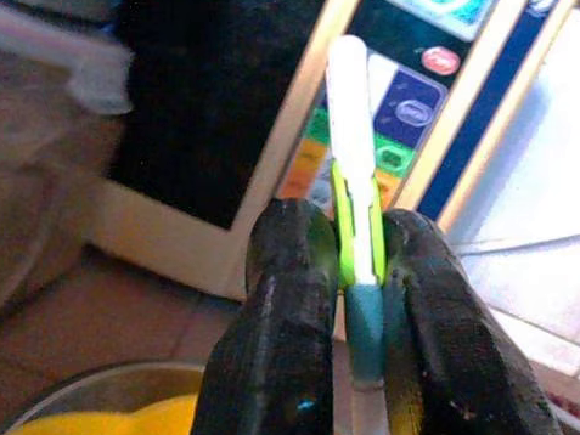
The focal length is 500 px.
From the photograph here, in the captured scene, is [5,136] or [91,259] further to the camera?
[91,259]

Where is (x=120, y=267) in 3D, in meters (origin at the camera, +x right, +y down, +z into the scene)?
(-0.104, 0.031, 0.313)

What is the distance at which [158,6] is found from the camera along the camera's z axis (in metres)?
0.265

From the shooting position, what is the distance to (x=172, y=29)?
0.267 m

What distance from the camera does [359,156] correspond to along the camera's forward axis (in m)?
0.090

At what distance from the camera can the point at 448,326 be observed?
63 mm

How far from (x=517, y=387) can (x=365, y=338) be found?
1.28 inches

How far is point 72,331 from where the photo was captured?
0.821 ft

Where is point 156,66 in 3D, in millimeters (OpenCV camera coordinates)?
(-72, -82, 272)

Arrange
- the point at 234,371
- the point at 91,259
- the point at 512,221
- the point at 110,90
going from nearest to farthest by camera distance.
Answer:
the point at 234,371 → the point at 110,90 → the point at 91,259 → the point at 512,221

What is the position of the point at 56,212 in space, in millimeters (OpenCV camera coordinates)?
(-106, -3, 232)

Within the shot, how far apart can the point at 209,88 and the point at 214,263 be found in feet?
0.344

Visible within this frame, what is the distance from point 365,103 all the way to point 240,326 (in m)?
0.049

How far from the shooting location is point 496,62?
0.271 metres

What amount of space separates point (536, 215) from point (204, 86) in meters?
0.353

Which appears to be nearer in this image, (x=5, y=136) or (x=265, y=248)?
(x=265, y=248)

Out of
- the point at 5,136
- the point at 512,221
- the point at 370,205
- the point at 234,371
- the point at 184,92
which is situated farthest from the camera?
the point at 512,221

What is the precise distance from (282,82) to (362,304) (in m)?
0.207

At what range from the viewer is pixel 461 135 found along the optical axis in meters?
0.284

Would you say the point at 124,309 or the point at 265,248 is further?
the point at 124,309

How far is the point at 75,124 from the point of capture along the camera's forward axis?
8.33 inches

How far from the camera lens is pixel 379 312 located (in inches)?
3.40

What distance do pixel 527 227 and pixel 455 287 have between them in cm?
45.1
